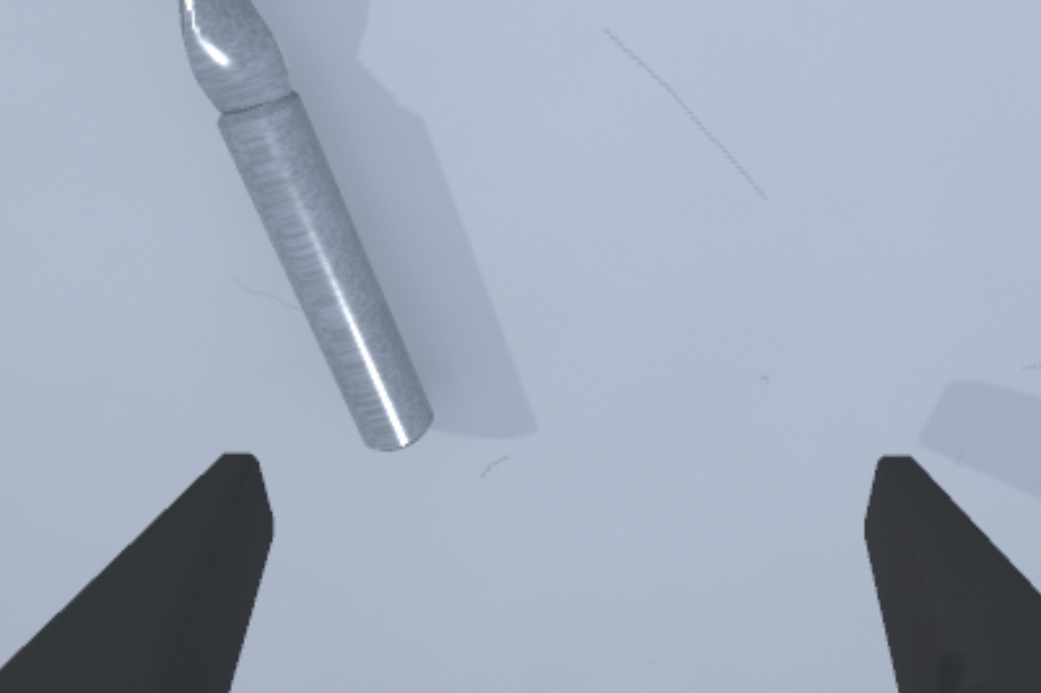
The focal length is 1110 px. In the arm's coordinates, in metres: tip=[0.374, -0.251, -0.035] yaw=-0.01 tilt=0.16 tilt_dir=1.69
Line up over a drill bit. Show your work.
Drill bit: at (242, 73)
Spot straight below the gripper: (585, 283)
Gap right in the picture ≈ -0.040 m
Gap up in the picture ≈ 0.032 m
Picture right, in the arm's axes = (cos(yaw), sin(yaw)) = (cos(-0.01), sin(-0.01)) = (1.000, -0.010)
Picture up, in the arm's axes = (-sin(yaw), cos(yaw)) = (0.010, 1.000)
Move = gap right * picture right + gap up * picture up = -0.040 * (1.000, -0.010) + 0.032 * (0.010, 1.000) = (-0.040, 0.032) m
New position = tip + move = (0.374, -0.251) + (-0.040, 0.032) = (0.334, -0.219) m
Distance to move = sqrt((-0.040)^2 + 0.032^2) = 0.051 m
Lined up to begin with (within 0.02 m)? 0.051 >= 0.02, so no
